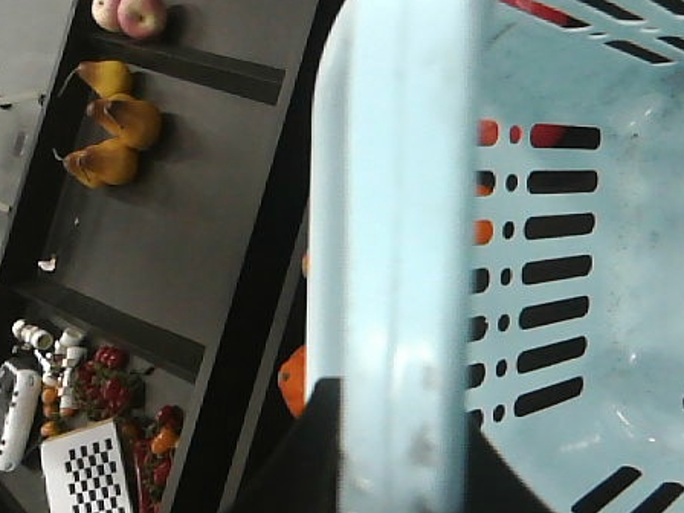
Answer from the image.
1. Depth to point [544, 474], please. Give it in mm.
approx. 278 mm
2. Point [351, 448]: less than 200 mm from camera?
yes
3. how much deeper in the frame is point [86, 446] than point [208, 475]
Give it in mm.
approx. 171 mm
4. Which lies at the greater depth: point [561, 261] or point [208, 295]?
point [208, 295]
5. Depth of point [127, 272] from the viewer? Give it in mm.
approx. 1202 mm
